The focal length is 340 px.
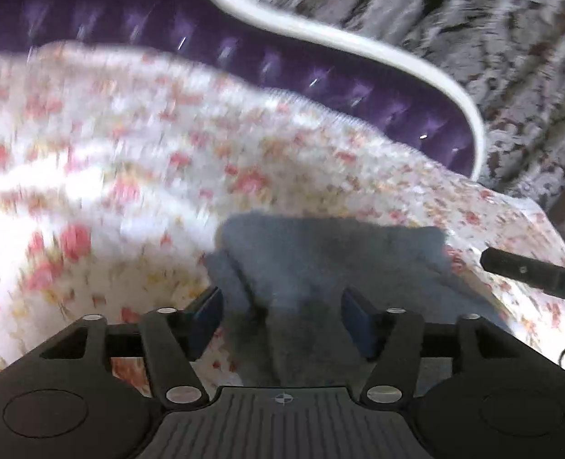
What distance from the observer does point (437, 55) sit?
63.3 cm

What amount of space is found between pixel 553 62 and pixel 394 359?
34.04 inches

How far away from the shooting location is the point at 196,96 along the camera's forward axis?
0.444 metres

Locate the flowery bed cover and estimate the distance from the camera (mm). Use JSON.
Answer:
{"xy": [83, 168], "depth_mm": 228}

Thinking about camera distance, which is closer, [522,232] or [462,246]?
[462,246]

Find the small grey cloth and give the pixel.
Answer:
(323, 258)

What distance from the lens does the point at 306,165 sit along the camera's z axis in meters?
0.376

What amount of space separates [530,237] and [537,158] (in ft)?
0.927

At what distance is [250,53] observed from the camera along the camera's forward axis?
580mm

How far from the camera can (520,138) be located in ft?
2.262

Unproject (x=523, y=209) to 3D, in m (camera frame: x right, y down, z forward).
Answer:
(0.614, -0.046, 0.710)

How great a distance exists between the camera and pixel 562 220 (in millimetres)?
697

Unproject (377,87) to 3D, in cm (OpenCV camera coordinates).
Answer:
(18.8, -28.2, 61.7)

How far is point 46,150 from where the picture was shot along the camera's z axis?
0.228 metres

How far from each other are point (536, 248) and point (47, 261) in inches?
28.94

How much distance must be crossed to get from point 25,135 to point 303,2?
1.938 feet

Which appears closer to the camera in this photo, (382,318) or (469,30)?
(382,318)

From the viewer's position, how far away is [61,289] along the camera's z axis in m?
0.152

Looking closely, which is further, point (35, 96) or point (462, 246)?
point (462, 246)
